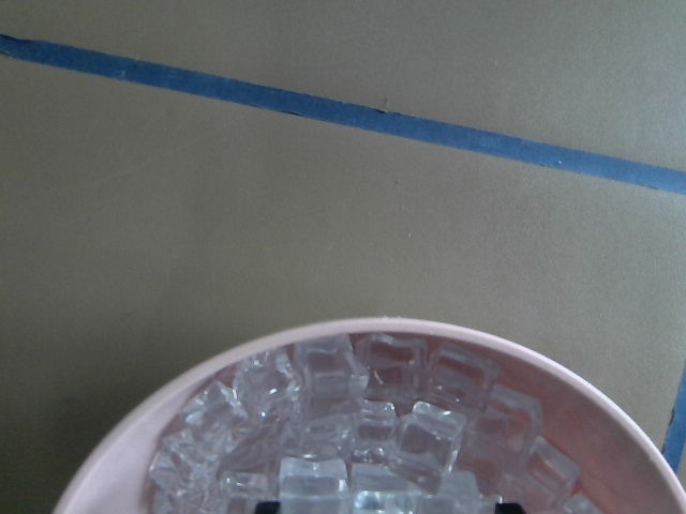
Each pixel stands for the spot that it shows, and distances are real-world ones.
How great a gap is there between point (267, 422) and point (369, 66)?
0.16 metres

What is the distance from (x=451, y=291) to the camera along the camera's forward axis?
235 mm

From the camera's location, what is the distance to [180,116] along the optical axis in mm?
225

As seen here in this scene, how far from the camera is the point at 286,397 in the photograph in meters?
0.18

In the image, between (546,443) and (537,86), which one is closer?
(546,443)

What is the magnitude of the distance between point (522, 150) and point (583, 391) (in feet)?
0.42

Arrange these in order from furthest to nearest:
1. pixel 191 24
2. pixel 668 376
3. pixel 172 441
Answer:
pixel 668 376
pixel 191 24
pixel 172 441

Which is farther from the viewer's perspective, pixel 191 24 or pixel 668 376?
pixel 668 376

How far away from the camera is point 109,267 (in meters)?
0.23

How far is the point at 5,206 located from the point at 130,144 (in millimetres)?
64

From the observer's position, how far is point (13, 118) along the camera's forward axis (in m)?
0.22

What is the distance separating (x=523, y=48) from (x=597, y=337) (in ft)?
0.46

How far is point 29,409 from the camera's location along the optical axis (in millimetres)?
234

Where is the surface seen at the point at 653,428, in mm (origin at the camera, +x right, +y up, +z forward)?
(153, -86, 244)

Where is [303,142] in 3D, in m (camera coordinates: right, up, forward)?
(-0.019, 0.052, 0.227)

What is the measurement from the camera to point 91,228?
228 millimetres

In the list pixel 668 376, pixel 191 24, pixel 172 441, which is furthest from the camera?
pixel 668 376

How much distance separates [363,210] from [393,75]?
6.3 cm

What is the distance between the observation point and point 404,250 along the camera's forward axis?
0.763 ft

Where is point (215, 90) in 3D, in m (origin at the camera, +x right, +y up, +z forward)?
(-0.058, 0.075, 0.224)

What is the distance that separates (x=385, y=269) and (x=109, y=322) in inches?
5.17

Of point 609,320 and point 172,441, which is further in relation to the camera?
point 609,320

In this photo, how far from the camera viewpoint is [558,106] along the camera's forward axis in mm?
229
